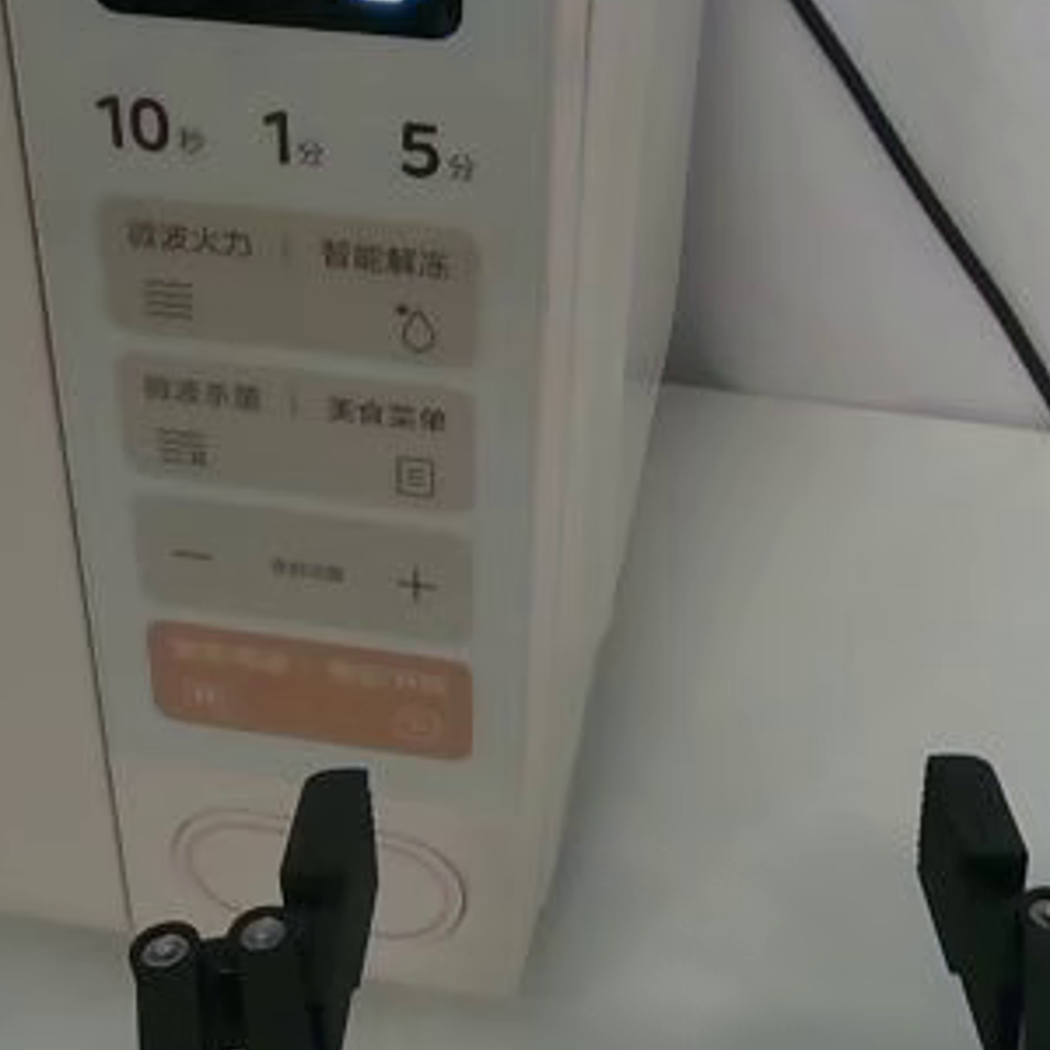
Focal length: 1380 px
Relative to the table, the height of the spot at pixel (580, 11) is 8.4 in.
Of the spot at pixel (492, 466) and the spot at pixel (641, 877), the spot at pixel (492, 466) is higher.
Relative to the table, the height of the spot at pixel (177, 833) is 2.0 in.
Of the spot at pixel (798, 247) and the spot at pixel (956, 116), the spot at pixel (956, 116) is higher.
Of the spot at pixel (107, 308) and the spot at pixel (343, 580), the spot at pixel (343, 580) is lower.
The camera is 10.3 in above the table.
